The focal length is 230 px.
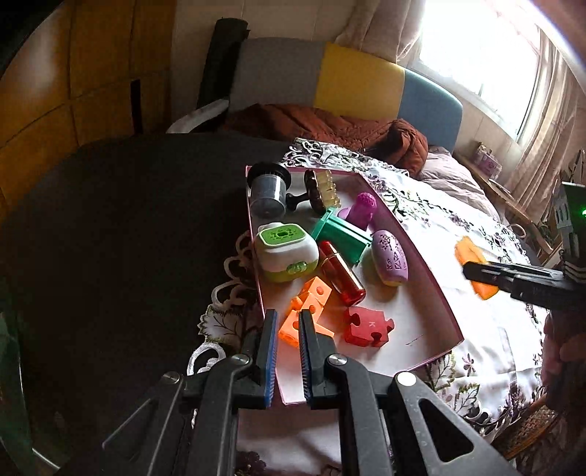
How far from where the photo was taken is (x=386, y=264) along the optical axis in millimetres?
222

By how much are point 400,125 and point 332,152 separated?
49.0cm

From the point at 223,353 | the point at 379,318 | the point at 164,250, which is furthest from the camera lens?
the point at 164,250

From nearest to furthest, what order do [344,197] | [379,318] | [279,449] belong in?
[279,449]
[379,318]
[344,197]

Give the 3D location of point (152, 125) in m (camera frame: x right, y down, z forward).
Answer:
(-0.755, -0.725, 0.936)

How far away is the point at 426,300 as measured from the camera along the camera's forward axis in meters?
0.218

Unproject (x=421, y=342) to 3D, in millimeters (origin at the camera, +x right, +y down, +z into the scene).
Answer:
(136, 89, 189)

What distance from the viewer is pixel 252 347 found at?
89 mm

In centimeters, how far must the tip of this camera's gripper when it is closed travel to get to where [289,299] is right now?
7.5

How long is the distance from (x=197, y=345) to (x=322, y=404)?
0.133 meters

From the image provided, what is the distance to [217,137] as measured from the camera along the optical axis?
0.443 meters

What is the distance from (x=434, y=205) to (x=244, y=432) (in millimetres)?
515

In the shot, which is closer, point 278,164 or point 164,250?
point 164,250

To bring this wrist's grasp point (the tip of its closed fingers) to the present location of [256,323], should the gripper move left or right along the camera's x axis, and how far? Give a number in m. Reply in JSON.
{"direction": "left", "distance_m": 0.027}

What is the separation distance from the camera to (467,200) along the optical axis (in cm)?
56.7

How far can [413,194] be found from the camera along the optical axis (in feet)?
1.366

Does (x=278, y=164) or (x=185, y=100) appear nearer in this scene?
(x=278, y=164)

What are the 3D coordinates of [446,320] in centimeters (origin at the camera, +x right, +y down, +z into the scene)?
(16.7, 6.8, 18.8)

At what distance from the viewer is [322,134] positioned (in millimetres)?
648

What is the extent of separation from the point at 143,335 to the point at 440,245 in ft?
1.390

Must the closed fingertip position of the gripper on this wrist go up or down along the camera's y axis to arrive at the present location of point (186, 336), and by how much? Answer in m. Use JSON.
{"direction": "down", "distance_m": 0.033}

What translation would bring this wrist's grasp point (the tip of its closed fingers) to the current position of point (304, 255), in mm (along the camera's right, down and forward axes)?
(14, -35, 52)

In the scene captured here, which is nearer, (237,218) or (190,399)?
(190,399)

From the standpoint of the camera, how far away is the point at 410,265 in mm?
246

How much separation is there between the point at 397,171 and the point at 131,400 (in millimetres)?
650

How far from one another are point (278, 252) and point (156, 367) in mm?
140

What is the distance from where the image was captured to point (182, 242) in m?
0.233
